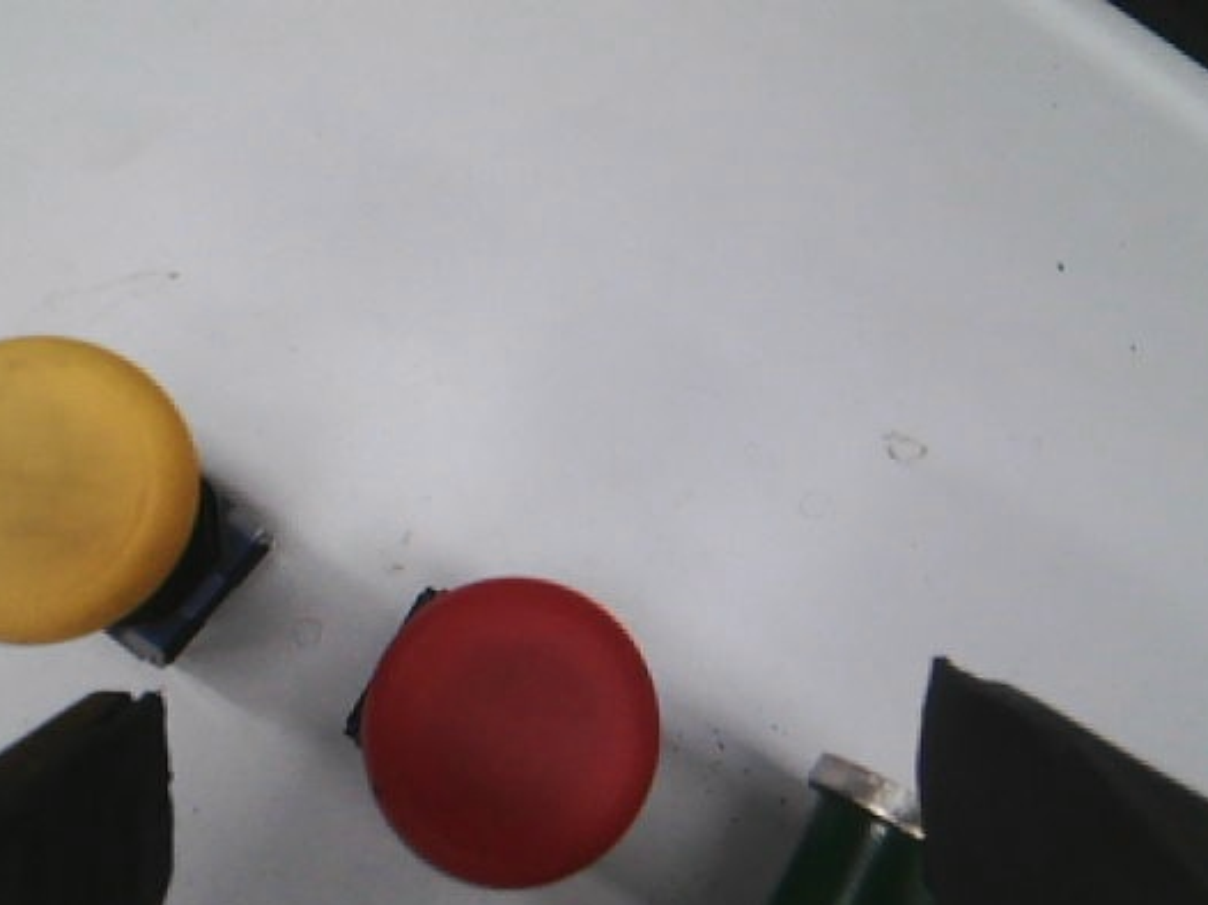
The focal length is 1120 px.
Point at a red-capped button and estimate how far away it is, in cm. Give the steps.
Position in the image: (508, 710)
Edge pixels: (509, 579), (509, 885)
Apparent size = 885 - 579 = 306 px
True size ≈ 3.8 cm
Depth = focal length * true size / apparent size = 1120 * 3.8 / 306 = 13.9 cm
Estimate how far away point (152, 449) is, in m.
0.142
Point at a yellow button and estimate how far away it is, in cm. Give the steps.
Position in the image: (40, 469)
Edge pixels: (35, 338), (35, 641)
Apparent size = 641 - 338 = 303 px
True size ≈ 3.8 cm
Depth = focal length * true size / apparent size = 1120 * 3.8 / 303 = 14.0 cm
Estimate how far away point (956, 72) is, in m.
0.254
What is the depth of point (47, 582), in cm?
13.8
